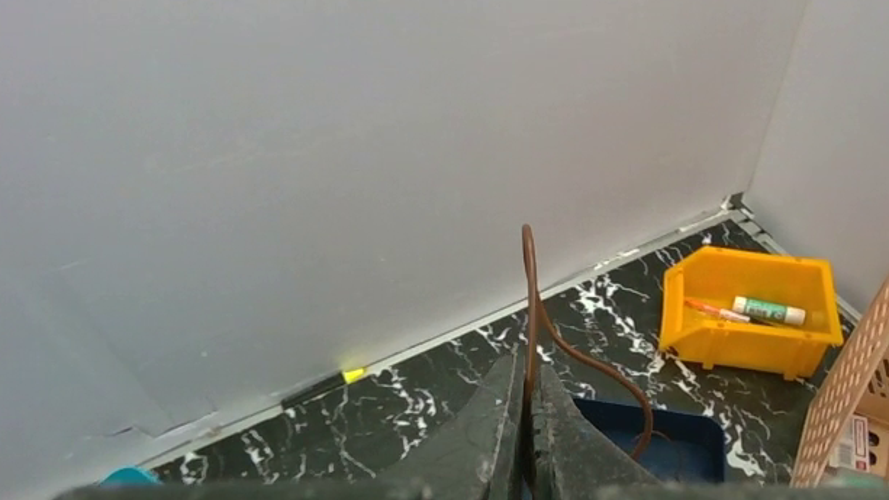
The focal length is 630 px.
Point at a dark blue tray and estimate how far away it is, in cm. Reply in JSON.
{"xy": [685, 458], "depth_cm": 62.9}
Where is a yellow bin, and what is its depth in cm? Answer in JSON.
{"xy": [715, 276], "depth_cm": 74.5}
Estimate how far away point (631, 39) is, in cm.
62.6
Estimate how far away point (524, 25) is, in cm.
55.7
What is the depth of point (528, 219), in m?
0.72
